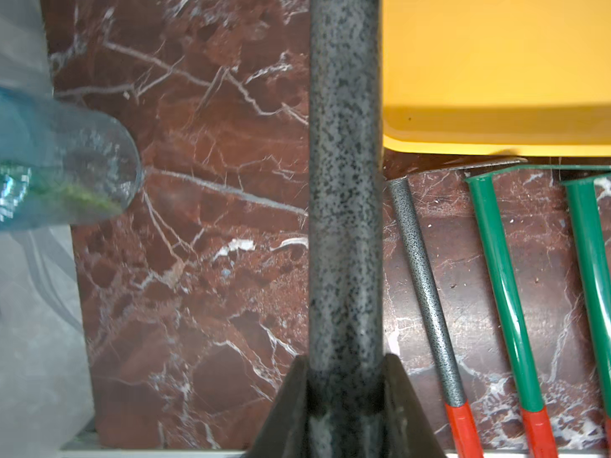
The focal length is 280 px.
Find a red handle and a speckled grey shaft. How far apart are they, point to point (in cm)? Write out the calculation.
Red handle: at (459, 414), depth ≈ 29.4 cm
Speckled grey shaft: at (434, 321), depth ≈ 29.8 cm
Gap in the image plane ≈ 9.3 cm
Depth gap = 29.8 - 29.4 = 0.4 cm
Total distance = √(gap in the image plane² + depth gap²) = √(9.3² + 0.4²) = 9.3 cm
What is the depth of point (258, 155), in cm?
32.2
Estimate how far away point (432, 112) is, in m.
0.298
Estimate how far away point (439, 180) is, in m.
0.306
